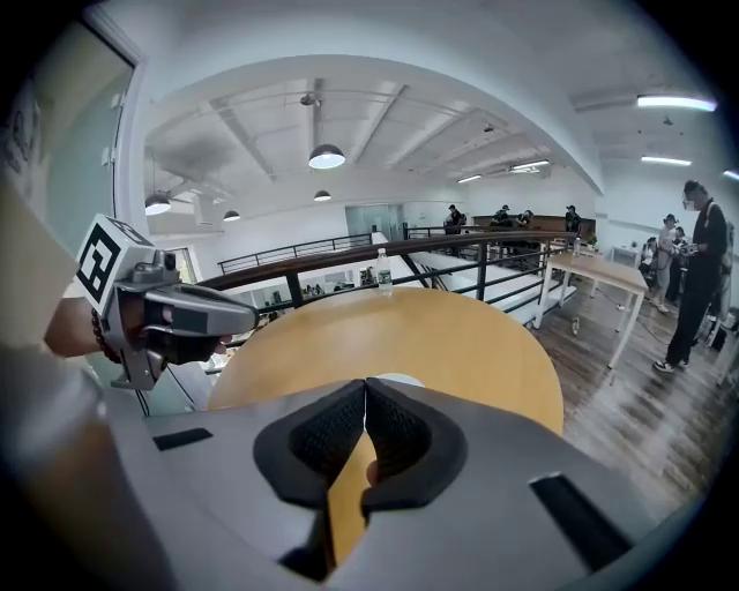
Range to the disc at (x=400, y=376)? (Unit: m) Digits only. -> 0.38
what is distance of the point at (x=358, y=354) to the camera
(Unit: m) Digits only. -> 0.48
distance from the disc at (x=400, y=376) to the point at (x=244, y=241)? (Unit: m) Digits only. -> 6.72
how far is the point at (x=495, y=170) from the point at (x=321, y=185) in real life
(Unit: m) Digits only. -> 5.89
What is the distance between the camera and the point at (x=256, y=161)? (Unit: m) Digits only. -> 3.23
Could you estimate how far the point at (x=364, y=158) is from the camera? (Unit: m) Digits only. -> 4.75
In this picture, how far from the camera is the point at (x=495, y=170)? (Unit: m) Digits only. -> 4.32
